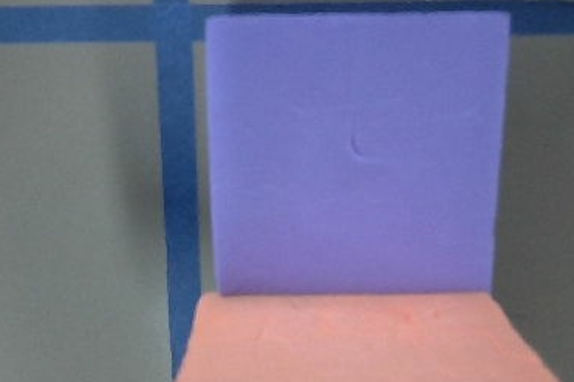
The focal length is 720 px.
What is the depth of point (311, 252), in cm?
15.2
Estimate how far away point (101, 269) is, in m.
0.21
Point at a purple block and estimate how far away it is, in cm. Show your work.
Pixel: (356, 124)
Edges: (211, 153), (498, 153)
Apparent size = 498 - 211 = 287 px
Physical size ≈ 6.1 cm
Depth = focal length × physical size / apparent size = 720 × 6.1 / 287 = 15.3 cm
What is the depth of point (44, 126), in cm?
20.6
